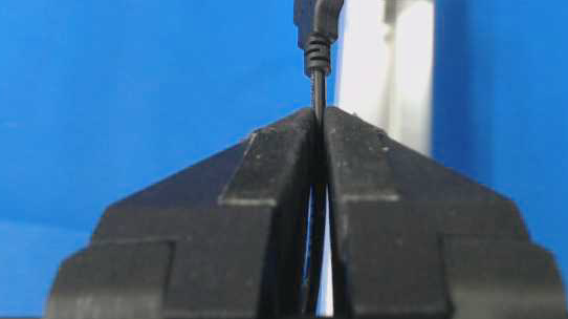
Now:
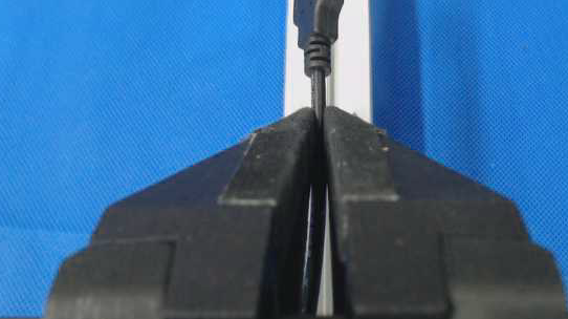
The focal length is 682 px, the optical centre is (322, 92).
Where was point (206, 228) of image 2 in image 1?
on the gripper
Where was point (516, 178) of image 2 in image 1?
[565, 204]
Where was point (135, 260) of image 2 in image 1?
on the gripper
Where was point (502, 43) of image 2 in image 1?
[554, 68]
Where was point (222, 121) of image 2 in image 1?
hidden
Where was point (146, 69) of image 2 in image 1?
[203, 80]
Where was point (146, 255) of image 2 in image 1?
on the gripper
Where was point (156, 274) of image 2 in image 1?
on the gripper
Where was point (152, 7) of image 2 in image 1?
[210, 19]
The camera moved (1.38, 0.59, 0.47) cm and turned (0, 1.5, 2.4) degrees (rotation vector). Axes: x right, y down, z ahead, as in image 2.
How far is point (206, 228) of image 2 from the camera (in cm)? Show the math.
Same point in image 1: it moves with the camera, so can't triangulate
Depth by eye ≈ 8.9 cm
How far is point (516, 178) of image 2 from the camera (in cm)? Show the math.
Same point in image 1: (565, 204)
Lens distortion: small
Corrected for the turn = (565, 204) rotated by (0, -1.5, -2.4) degrees = (549, 193)
Parallax in x = 549 − 516 = 33 px
Pixels from centre = 549 − 322 = 227 px
Depth = (focal length × move right − pixels from centre × move ahead) ÷ parallax = (682 × 1.38 − 227 × 0.47) ÷ 33 = (941.16 − 106.69) ÷ 33 = 834.47 ÷ 33 = 25.3 cm
